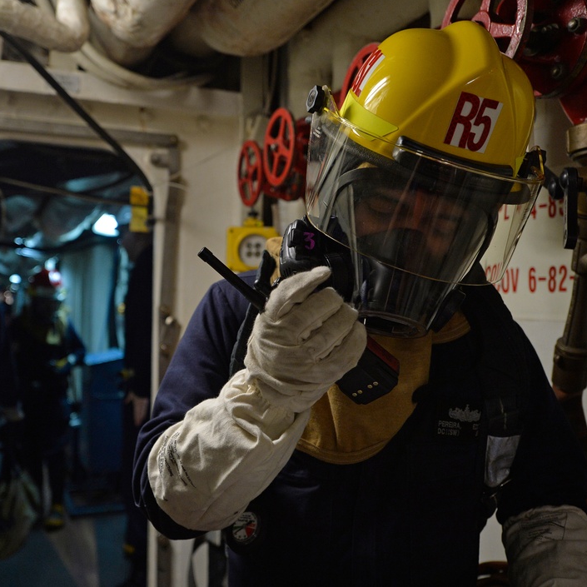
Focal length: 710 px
Seen from the camera, the white protective glove at (257, 407) lies at a depth of 803 mm.
Seen from the camera, the yellow fire helmet at (425, 171) lies at a depth of 849 mm.
Seen from the camera, the point at (268, 446) lies at a depth of 784 mm.
Seen from the camera, the full face respirator mask at (405, 224) lies at a depth of 876 mm.
Seen from the camera, the person wearing helmet at (47, 385) lies at a depth of 3885 mm.
